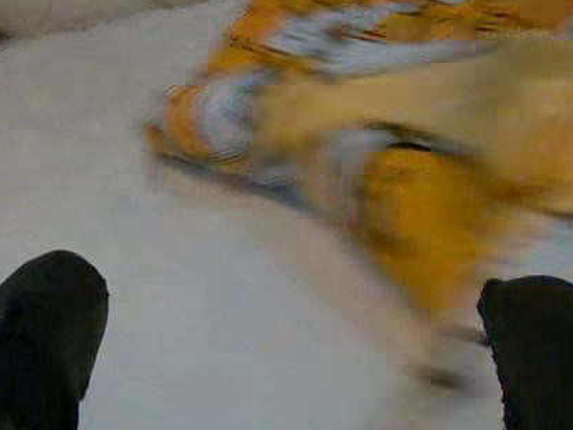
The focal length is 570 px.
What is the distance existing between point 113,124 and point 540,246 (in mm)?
536

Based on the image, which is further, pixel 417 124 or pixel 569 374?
pixel 417 124

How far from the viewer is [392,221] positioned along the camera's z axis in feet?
0.972

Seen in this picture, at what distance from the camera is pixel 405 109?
32.7 centimetres

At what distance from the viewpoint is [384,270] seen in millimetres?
333

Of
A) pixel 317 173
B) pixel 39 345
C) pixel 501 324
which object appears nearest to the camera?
pixel 39 345

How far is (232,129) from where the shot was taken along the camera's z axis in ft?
1.403

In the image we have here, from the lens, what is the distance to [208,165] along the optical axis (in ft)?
1.651

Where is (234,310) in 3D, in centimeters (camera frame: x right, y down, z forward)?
(-3.2, 5.9, 34.6)

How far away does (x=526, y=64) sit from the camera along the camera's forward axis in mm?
381

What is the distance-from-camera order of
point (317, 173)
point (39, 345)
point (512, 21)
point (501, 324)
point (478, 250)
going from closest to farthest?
point (39, 345), point (501, 324), point (478, 250), point (317, 173), point (512, 21)

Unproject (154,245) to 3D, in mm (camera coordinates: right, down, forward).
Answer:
(-101, 23, 428)

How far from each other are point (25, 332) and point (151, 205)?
1.369 ft

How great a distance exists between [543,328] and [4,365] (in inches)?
2.96

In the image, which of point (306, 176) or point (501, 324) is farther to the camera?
point (306, 176)

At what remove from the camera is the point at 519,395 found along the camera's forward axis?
9.3 centimetres

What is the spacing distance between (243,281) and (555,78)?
9.60 inches

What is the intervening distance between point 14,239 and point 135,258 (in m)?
0.143

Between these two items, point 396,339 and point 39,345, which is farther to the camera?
point 396,339

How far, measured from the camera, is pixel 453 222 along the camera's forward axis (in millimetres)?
284

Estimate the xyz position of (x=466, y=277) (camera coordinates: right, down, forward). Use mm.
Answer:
(82, 29, 266)

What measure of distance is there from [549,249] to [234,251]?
0.681 feet

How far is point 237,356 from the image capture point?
0.317 meters
